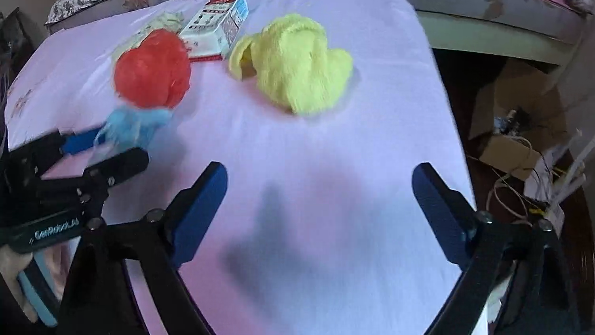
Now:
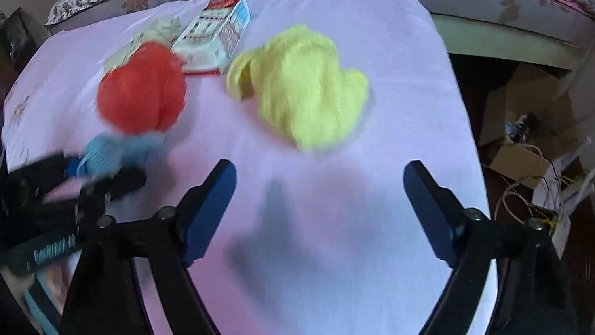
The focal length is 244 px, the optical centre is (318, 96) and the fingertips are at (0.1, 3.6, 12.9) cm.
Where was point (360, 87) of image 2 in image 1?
[345, 63]
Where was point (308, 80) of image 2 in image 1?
[300, 53]
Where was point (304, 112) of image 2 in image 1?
[297, 79]
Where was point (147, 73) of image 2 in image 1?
[158, 55]
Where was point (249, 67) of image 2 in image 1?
[250, 47]
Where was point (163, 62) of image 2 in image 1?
[172, 47]
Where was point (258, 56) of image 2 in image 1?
[257, 38]
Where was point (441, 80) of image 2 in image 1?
[422, 62]
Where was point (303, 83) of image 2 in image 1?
[296, 56]
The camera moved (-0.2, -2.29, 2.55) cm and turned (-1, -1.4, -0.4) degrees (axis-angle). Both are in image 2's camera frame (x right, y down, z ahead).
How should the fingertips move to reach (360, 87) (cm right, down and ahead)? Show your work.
Same point in image 1: (345, 63)
Lens distortion: small
With the camera's turn undone = (345, 63) rotated by (1, 1.4, 0.4) degrees = (351, 59)
Parallax in y = 59 − 87 = -28 px
Pixels from centre = 59 − 96 = -37 px
Depth = (focal length × move down − pixels from centre × move ahead) / parallax = (244 × (-2.29) − (-37) × 2.55) / (-28) = (-558.76 − (-94.35)) / (-28) = -464.41 / (-28) = 16.6 cm
Right of the camera = (x − centre x) × depth / focal length = (360 − 318) × 16.6 / 244 = 2.9 cm
Down from the camera = (y − centre y) × depth / focal length = (87 − 96) × 16.6 / 244 = -0.6 cm
Offset = (right, down, depth) − fingertips = (2.9, -0.6, 16.6) − (0.1, 3.6, 12.9) = (2.8, -4.2, 3.7) cm
Would the fingertips close on that exact spot? no
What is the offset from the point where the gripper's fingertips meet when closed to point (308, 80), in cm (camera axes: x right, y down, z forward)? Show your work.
Same point in image 1: (300, 53)
Lens distortion: small
With the camera's turn undone = (300, 53) rotated by (1, 1.4, 0.4) degrees = (306, 49)
Parallax in y = 49 − 80 = -31 px
Pixels from centre = 49 − 96 = -47 px
Depth = (focal length × move down − pixels from centre × move ahead) / parallax = (244 × (-2.29) − (-47) × 2.55) / (-31) = (-558.76 − (-119.85)) / (-31) = -438.91 / (-31) = 14.2 cm
Right of the camera = (x − centre x) × depth / focal length = (308 − 318) × 14.2 / 244 = -0.6 cm
Down from the camera = (y − centre y) × depth / focal length = (80 − 96) × 14.2 / 244 = -0.9 cm
Offset = (right, down, depth) − fingertips = (-0.6, -0.9, 14.2) − (0.1, 3.6, 12.9) = (-0.7, -4.5, 1.3) cm
Would the fingertips close on that exact spot? no
